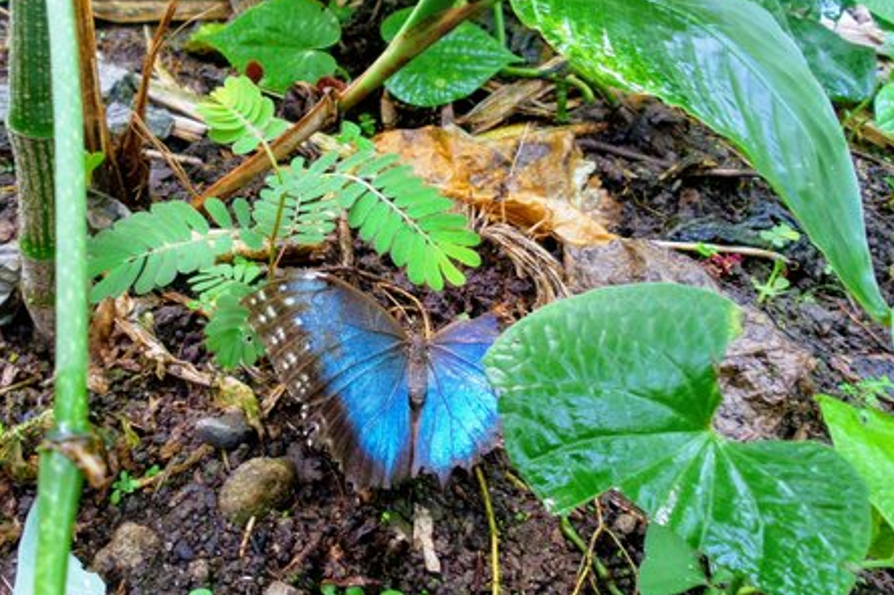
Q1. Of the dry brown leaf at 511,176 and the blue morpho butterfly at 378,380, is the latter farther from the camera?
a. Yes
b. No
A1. b

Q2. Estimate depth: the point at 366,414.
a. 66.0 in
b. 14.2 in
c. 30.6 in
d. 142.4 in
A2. b

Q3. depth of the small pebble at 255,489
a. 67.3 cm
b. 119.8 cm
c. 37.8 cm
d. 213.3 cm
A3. c

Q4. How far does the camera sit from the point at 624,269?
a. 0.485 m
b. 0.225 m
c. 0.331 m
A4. a

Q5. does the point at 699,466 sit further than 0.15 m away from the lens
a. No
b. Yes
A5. b

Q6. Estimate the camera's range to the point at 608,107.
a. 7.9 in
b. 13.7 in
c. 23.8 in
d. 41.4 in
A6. c

